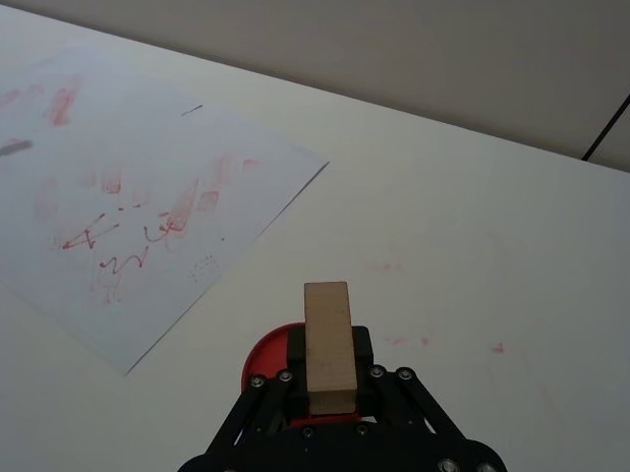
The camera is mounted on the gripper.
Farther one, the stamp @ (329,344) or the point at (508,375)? the point at (508,375)
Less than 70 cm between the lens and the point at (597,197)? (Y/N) Y
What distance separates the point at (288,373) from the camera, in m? 0.147 m
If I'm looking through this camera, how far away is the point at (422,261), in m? 0.277 m
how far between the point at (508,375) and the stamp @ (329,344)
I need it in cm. 13.7 cm
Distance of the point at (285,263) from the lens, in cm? 26.8 cm
